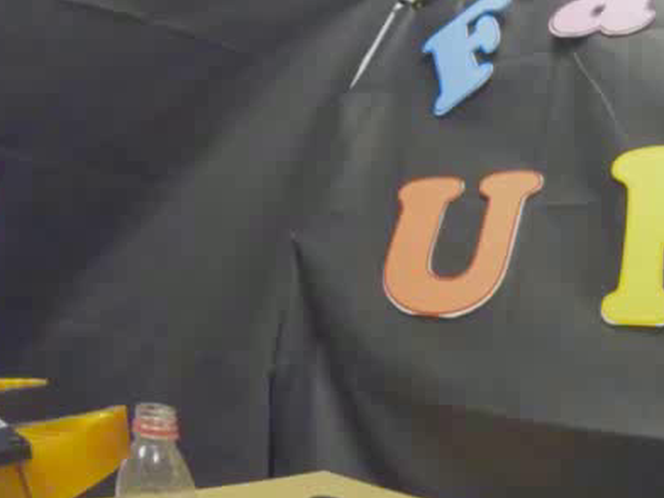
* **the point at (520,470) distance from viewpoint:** 71.4 cm
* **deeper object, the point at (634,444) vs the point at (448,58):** the point at (448,58)
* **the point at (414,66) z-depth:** 136.6 cm
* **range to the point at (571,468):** 64.9 cm
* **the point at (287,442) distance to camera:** 113.7 cm
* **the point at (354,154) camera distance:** 132.5 cm
